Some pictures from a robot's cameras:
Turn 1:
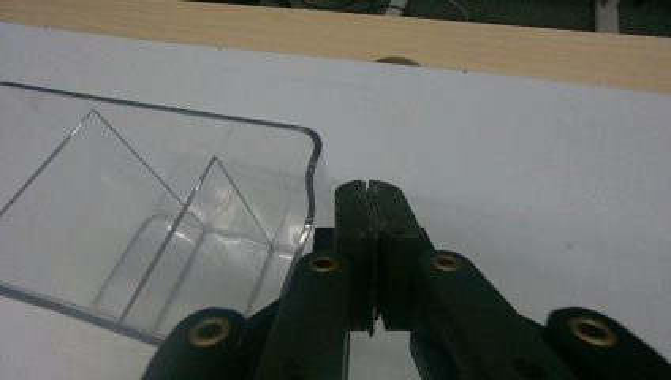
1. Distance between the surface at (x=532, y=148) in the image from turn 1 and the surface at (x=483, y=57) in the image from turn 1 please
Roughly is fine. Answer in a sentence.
The 3D distance between the surface at (x=532, y=148) in the image from turn 1 and the surface at (x=483, y=57) in the image from turn 1 comes to 12 cm.
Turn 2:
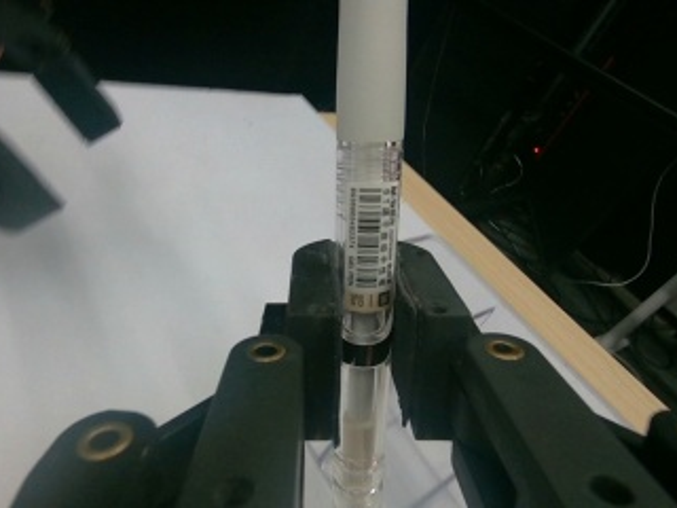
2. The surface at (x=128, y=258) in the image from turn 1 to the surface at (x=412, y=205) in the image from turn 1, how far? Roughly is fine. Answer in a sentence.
The distance of the surface at (x=128, y=258) in the image from turn 1 from the surface at (x=412, y=205) in the image from turn 1 is about 16 cm.
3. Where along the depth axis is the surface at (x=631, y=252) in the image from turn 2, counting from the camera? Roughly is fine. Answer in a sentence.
Measured from the camera, the surface at (x=631, y=252) in the image from turn 2 is 176 cm away.
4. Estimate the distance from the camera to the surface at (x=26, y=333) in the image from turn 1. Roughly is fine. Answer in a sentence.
Looking through the camera, the surface at (x=26, y=333) in the image from turn 1 is about 18 cm away.
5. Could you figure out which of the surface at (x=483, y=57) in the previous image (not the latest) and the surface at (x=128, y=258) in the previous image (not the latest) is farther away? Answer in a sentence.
Between the surface at (x=483, y=57) in the previous image (not the latest) and the surface at (x=128, y=258) in the previous image (not the latest), the greater distance from the camera belongs to the surface at (x=483, y=57) in the previous image (not the latest).
